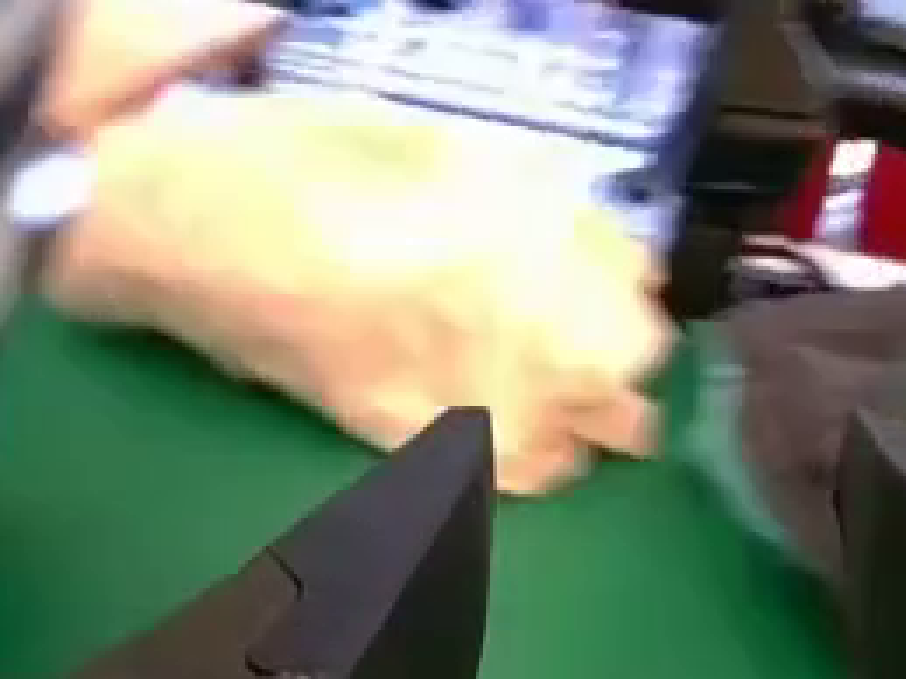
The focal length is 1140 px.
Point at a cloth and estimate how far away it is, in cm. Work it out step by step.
Pixel: (351, 239)
Edges: (96, 166), (657, 364)
Apparent span = sqrt((657 - 96)^2 + (364 - 166)^2) = 595 px
True span: about 30.0 cm
Depth = focal length * true span / apparent span = 1140 * 30.0 / 595 = 57.5 cm
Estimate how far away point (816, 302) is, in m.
0.58
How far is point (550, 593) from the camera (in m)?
0.46
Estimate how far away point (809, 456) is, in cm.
48.0
